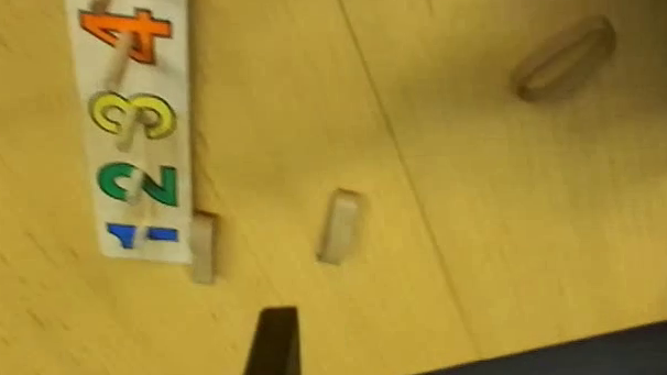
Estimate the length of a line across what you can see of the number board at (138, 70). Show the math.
Actual size ≈ 5.4 cm
Endpoints: (75, 73), (190, 68)
Size in pixels = √((190 - 75)² + (73 - 68)²) = 115 px
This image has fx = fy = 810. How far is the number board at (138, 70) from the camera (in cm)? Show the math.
Distance from the camera = focal length × actual size / size in pixels = 810 × 5.4 / 115 = 38.0 cm
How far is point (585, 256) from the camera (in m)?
0.492
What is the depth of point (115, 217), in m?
0.450
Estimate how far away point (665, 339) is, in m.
0.549
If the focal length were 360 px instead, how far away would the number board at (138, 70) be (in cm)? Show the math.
Distance from the camera = focal length × actual size / size in pixels = 360 × 5.4 / 115 = 16.9 cm
